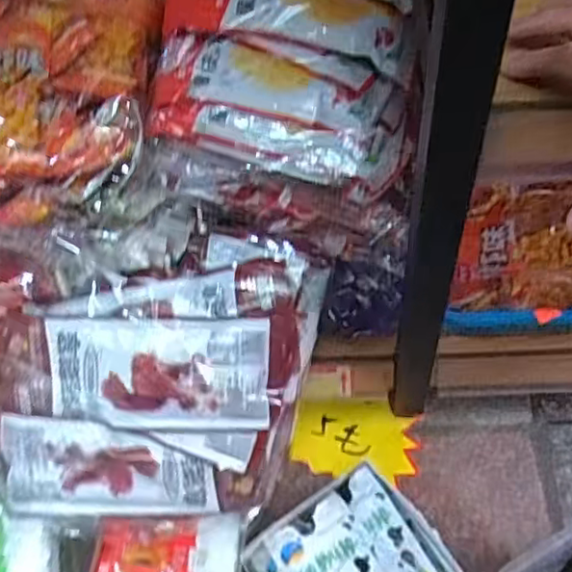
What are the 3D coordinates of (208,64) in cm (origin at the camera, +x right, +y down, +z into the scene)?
(-6.1, -17.4, 51.7)

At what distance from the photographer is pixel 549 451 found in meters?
0.676

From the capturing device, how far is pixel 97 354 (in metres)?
0.511

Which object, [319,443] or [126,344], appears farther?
[319,443]

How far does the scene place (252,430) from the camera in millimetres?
530

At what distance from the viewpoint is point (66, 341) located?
512 millimetres

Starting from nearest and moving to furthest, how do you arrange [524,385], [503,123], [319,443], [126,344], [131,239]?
1. [503,123]
2. [126,344]
3. [131,239]
4. [524,385]
5. [319,443]

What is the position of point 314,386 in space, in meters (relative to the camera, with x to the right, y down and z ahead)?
(0.027, 0.097, 0.635)

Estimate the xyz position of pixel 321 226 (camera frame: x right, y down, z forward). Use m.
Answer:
(0.030, -0.051, 0.562)

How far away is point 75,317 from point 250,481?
7.74 inches

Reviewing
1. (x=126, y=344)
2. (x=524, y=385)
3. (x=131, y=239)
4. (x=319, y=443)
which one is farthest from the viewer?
(x=319, y=443)

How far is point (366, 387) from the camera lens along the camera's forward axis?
0.636m

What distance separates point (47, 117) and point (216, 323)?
22.0cm

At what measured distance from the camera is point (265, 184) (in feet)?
1.780

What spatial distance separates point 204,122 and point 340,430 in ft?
1.170

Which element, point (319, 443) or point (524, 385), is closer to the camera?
point (524, 385)

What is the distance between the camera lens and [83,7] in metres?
0.542

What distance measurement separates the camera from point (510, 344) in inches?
24.34

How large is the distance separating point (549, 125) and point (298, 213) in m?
0.234

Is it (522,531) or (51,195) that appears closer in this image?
(51,195)

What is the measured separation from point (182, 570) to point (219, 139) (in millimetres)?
364

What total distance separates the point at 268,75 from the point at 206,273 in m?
0.164

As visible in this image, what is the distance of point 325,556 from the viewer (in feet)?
1.893
